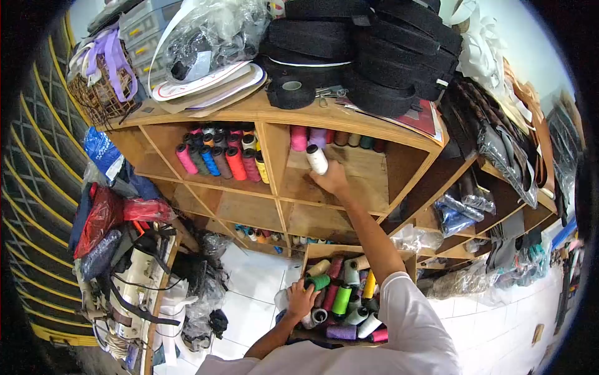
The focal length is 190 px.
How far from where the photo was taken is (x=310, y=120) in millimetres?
293

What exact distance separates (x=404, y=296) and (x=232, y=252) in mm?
1486

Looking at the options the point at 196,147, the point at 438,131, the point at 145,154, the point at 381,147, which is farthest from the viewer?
the point at 145,154

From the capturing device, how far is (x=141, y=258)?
610 millimetres

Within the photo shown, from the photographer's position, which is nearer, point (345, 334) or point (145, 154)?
point (345, 334)

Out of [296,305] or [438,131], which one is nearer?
[438,131]

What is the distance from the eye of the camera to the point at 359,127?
0.940ft

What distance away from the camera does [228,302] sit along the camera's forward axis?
4.261ft

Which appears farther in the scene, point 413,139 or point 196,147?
point 196,147

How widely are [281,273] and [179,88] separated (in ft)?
4.65

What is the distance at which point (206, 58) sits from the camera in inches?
8.96

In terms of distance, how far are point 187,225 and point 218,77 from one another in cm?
121.8

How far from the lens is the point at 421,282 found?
3.961 feet

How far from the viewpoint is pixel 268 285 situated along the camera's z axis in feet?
4.53

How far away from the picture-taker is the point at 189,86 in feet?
0.81

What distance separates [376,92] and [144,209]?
101.2 centimetres

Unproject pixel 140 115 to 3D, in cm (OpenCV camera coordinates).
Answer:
(-40.0, -20.6, 33.6)

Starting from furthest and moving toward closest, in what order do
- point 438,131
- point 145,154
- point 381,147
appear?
point 145,154
point 381,147
point 438,131

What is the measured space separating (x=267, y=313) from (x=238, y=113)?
143.8 cm

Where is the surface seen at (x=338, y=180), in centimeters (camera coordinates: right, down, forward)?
(10.7, -4.1, 49.9)

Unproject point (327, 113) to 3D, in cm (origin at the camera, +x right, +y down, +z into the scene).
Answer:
(4.7, -13.1, 28.4)

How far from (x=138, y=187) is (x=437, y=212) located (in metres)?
1.24

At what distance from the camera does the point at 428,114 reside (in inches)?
10.65
